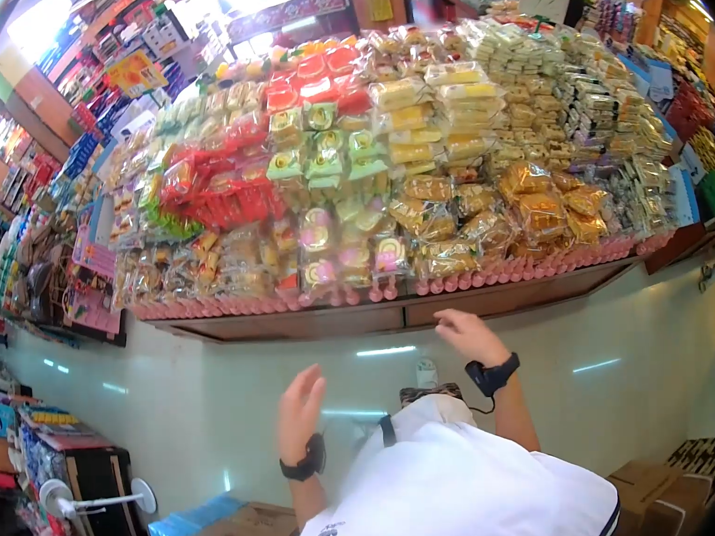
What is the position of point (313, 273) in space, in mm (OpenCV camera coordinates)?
(-118, 15, 762)

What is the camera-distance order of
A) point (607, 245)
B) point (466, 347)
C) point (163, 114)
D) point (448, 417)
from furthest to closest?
point (163, 114) → point (607, 245) → point (448, 417) → point (466, 347)

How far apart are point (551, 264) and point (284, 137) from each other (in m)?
0.861

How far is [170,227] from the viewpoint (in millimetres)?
794

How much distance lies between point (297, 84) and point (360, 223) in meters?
0.496

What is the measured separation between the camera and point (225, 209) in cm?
82.5

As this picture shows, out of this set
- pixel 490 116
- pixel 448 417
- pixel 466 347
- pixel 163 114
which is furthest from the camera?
pixel 163 114

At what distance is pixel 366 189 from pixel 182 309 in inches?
29.95

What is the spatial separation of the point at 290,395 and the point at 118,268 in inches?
40.22

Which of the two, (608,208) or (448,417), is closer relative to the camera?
(448,417)

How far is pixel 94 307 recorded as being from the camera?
58.64 inches

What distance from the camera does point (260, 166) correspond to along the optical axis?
0.723m

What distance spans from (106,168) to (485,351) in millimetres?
1540

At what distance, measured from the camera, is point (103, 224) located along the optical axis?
2.882 ft

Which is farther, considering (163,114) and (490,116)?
(163,114)

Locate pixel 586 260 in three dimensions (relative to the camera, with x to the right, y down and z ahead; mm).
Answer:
(783, -21, 747)

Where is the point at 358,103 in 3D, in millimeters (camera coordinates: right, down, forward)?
(5, -465, 719)

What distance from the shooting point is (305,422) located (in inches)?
15.44

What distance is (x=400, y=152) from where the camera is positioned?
711 millimetres

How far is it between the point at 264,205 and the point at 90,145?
2.196 m

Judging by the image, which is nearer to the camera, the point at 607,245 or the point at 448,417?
the point at 448,417

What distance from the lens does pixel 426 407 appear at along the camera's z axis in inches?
21.42

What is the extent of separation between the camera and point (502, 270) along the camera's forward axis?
29.62 inches
